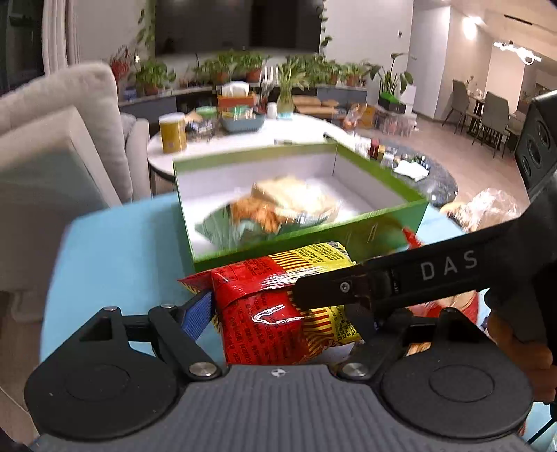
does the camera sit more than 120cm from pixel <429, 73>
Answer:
Yes.
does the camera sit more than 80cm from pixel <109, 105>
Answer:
No.
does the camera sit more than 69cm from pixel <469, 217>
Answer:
No.
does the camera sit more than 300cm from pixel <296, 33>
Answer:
No.
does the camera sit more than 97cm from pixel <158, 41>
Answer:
Yes.
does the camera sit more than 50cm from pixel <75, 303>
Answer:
No.
